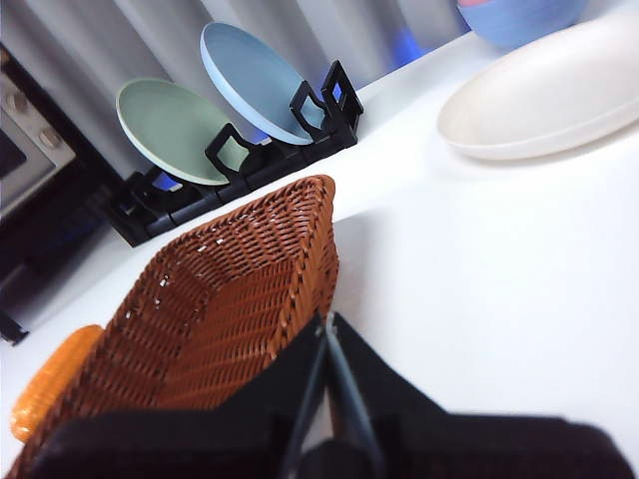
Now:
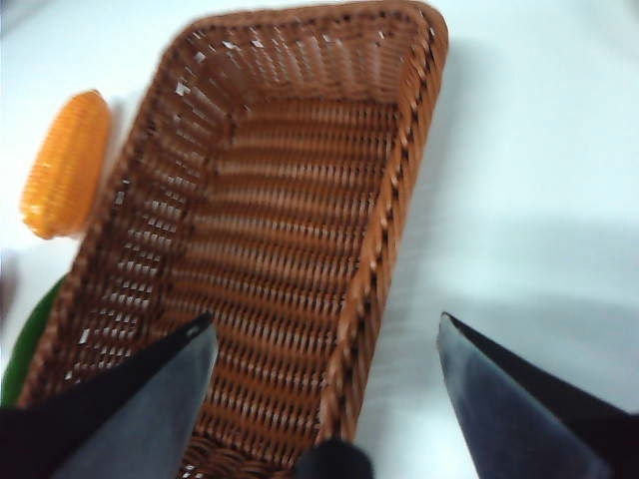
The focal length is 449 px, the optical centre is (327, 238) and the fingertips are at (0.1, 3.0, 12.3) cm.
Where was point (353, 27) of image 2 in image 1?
[279, 204]
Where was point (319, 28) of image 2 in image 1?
[257, 213]
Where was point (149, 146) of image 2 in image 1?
[131, 318]
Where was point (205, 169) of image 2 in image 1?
[179, 337]
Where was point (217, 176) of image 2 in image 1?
[189, 339]
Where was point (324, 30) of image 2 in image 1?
[262, 214]
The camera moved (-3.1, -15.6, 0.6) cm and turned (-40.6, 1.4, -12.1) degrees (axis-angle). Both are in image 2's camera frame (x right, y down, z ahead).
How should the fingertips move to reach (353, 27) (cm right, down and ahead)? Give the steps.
Match in image 1: (279, 204)
Lens distortion: small
With the camera's turn undone = (279, 204) rotated by (40.6, -1.4, 12.1) degrees = (301, -226)
Disparity in y = -226 − 27 = -253 px
Pixels from centre = -226 − 238 = -464 px
Depth = (focal length × move down − pixels from centre × move ahead) ÷ disparity = (449 × (-15.6) − (-464) × 0.6) ÷ (-253) = (-7004.4 − (-278.4)) ÷ (-253) = -6726 ÷ (-253) = 26.6 cm
Right of the camera = (x − centre x) × depth ÷ focal length = (353 − 327) × 26.6 ÷ 449 = 1.5 cm
Down from the camera = (y − centre y) × depth ÷ focal length = (27 − 238) × 26.6 ÷ 449 = -12.5 cm
From the fingertips = (right, down, depth) − fingertips = (1.5, -12.5, 26.6) − (0.1, 3.0, 12.3) = (1.4, -15.5, 14.3) cm
If I closed now, would that point be between the fingertips? no
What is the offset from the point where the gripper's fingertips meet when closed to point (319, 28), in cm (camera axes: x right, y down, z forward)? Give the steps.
Match in image 1: (257, 213)
Lens distortion: small
With the camera's turn undone = (257, 213) rotated by (40.6, -1.4, 12.1) degrees = (269, -216)
Disparity in y = -216 − 28 = -244 px
Pixels from centre = -216 − 238 = -454 px
Depth = (focal length × move down − pixels from centre × move ahead) ÷ disparity = (449 × (-15.6) − (-454) × 0.6) ÷ (-244) = (-7004.4 − (-272.4)) ÷ (-244) = -6732 ÷ (-244) = 27.6 cm
Right of the camera = (x − centre x) × depth ÷ focal length = (319 − 327) × 27.6 ÷ 449 = -0.5 cm
Down from the camera = (y − centre y) × depth ÷ focal length = (28 − 238) × 27.6 ÷ 449 = -12.9 cm
From the fingertips = (right, down, depth) − fingertips = (-0.5, -12.9, 27.6) − (0.1, 3.0, 12.3) = (-0.6, -15.9, 15.3) cm
If I closed now, would that point be between the fingertips? no
